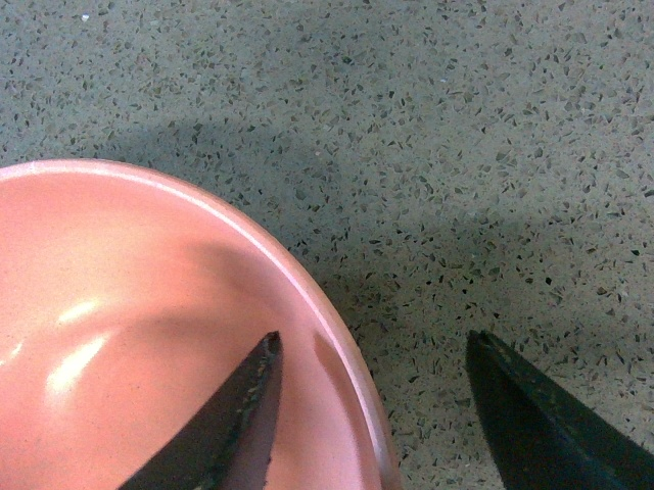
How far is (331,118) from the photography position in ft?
0.454

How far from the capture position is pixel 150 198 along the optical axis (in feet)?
0.292

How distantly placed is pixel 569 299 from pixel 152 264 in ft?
0.403

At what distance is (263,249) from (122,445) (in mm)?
95

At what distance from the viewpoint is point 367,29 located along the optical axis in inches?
5.56

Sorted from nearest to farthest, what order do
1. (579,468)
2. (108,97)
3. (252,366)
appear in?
(579,468) → (252,366) → (108,97)

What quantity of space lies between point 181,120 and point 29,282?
0.072 m

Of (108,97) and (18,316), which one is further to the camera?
(108,97)

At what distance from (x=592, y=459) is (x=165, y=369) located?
0.114 metres

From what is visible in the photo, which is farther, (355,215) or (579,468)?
(355,215)

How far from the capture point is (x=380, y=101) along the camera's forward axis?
5.37 inches

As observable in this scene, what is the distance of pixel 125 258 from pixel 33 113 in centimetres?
9.0

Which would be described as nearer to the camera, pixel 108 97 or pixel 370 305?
pixel 370 305

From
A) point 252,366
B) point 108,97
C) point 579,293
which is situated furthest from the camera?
point 108,97

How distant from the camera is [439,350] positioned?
12.3 cm

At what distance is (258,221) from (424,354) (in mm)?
69

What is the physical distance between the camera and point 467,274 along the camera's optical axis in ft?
0.408

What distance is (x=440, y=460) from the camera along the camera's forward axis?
11.8 centimetres

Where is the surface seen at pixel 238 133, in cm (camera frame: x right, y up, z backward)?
(-3.1, 4.1, -14.3)

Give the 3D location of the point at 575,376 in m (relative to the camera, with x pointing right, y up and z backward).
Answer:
(0.071, -0.036, -0.116)

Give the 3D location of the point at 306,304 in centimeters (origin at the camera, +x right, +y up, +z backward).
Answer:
(-0.4, -1.1, -8.0)

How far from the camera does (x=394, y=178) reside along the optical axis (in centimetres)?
13.2

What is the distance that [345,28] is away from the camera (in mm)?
143
